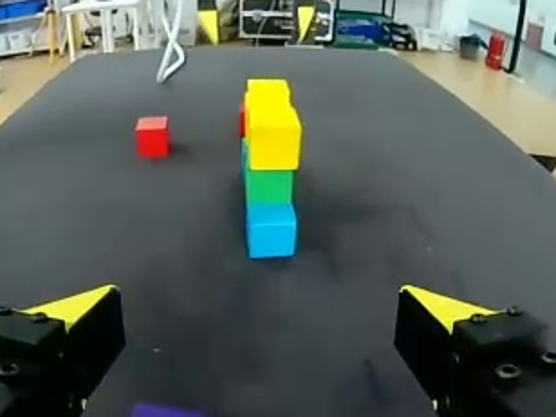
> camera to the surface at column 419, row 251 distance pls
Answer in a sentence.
In this image, the depth of the surface at column 419, row 251 is roughly 265 mm.
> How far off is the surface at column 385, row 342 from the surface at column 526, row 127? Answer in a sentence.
The 3D distance between the surface at column 526, row 127 and the surface at column 385, row 342 comes to 3057 mm.
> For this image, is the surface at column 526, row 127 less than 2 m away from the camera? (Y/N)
N
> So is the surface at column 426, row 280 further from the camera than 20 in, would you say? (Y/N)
N
